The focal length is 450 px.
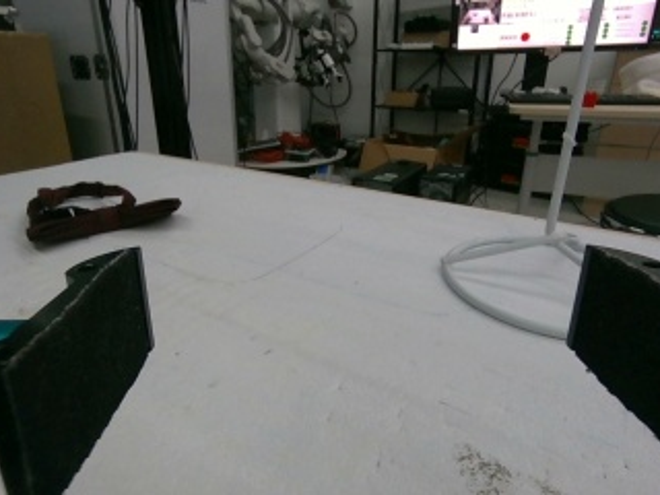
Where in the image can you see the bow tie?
(95, 213)

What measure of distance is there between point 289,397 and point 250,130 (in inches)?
127.94

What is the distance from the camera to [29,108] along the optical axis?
178.4cm

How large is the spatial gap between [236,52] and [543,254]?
289.3cm

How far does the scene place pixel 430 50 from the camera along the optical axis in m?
2.964

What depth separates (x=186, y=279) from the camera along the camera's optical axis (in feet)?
0.960

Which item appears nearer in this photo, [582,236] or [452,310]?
[452,310]

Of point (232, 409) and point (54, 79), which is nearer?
point (232, 409)

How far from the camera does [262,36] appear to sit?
3015 mm

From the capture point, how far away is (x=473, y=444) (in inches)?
6.70

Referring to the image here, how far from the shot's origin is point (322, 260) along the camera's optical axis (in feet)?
1.054

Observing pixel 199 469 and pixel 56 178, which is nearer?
pixel 199 469

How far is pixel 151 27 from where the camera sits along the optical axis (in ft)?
4.232

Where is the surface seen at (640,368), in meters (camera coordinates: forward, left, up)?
(0.079, -0.054, -0.021)

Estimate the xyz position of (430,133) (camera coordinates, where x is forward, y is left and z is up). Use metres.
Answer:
(3.270, -0.719, 0.827)

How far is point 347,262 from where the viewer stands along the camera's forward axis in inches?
12.46

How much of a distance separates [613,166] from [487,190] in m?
1.176

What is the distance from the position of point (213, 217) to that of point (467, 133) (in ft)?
8.010
